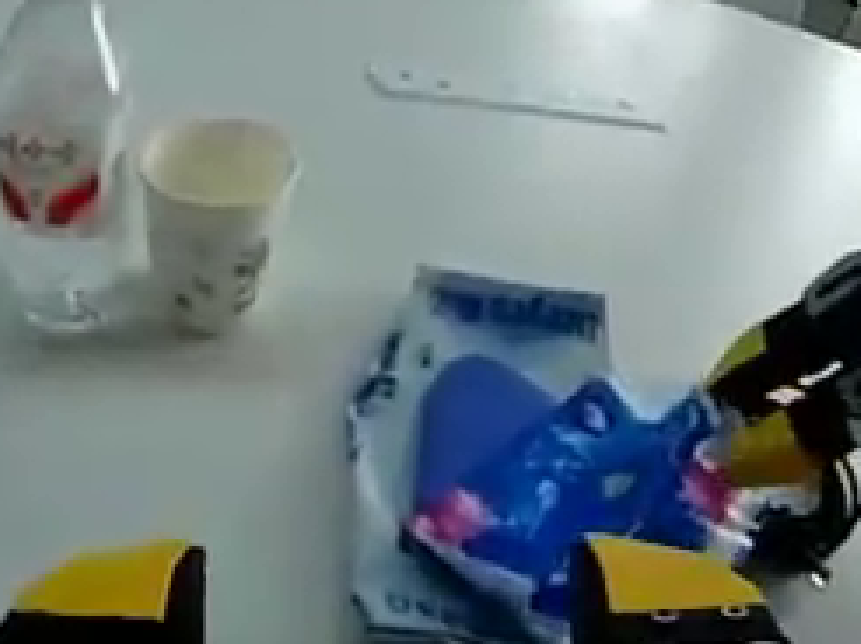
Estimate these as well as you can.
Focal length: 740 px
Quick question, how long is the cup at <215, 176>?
Around 9.6 cm, longest side.
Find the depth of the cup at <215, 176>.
Close to 32.1 cm.
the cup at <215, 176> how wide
That'd be about 5.4 cm.
